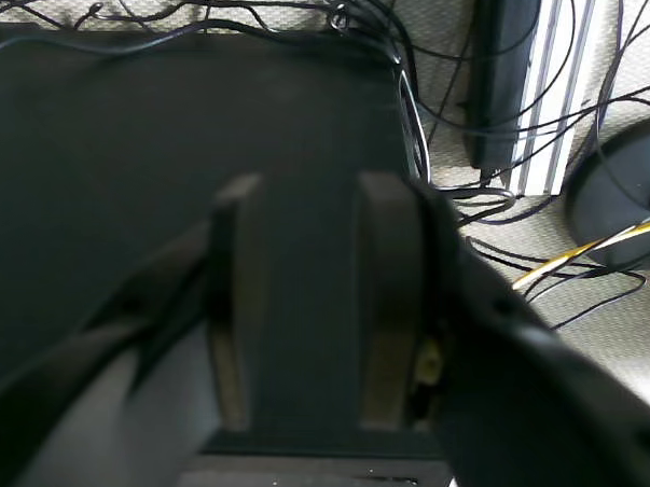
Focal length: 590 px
the dark computer case seen at x=4, y=211 camera distance (cm): 37.4
the surface at x=134, y=88 camera distance (cm): 51.7
the surface at x=73, y=295 camera distance (cm): 31.8
the surface at x=505, y=387 camera distance (cm): 7.8
the surface at x=557, y=474 camera distance (cm): 6.7
the surface at x=426, y=80 camera distance (cm): 66.2
closer to viewer the surface at x=72, y=156 vs the surface at x=154, y=224: surface at x=154, y=224
3D dist the dark computer case seen at x=4, y=211 to the surface at x=73, y=295 (cm): 10.0
